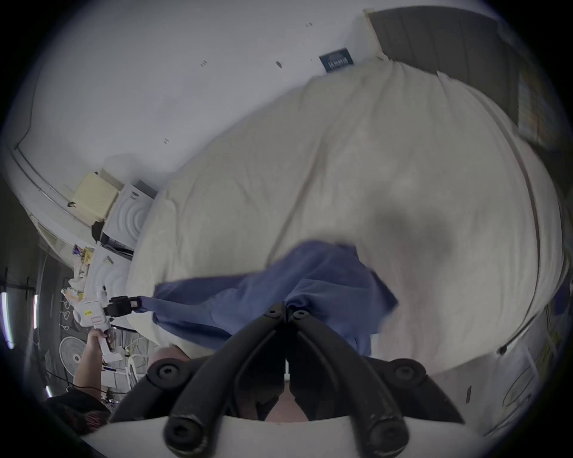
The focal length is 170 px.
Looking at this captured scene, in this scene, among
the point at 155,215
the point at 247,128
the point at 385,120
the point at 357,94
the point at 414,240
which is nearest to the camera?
the point at 414,240

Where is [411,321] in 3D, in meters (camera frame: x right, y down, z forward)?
(0.148, 0.109, 0.145)

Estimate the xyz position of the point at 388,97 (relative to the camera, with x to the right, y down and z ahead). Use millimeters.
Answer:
(274, -356, 310)

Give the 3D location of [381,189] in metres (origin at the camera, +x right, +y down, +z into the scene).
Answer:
(0.151, -0.063, 0.238)

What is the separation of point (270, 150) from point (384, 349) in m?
0.520

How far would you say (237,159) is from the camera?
0.560 m

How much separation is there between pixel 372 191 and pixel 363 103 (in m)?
0.305

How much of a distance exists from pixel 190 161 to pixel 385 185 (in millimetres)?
1236

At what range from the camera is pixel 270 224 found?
0.330 metres

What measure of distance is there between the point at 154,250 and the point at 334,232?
0.802 metres

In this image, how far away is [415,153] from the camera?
22.1 cm

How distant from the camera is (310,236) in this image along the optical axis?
27.3 centimetres

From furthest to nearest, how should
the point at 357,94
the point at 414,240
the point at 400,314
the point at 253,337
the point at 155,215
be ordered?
the point at 155,215 > the point at 357,94 > the point at 414,240 > the point at 400,314 > the point at 253,337

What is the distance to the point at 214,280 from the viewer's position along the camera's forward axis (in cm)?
34.0

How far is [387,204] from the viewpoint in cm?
22.4

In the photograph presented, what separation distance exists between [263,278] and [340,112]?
1.485 feet

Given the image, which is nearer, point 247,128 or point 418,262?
point 418,262

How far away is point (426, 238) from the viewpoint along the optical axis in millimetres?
175

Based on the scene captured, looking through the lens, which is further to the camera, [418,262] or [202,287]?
[202,287]

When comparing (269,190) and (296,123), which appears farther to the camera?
(296,123)

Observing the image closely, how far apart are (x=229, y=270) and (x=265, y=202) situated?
0.550 feet

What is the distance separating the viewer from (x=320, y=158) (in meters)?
0.335

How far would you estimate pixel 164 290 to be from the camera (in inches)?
16.87
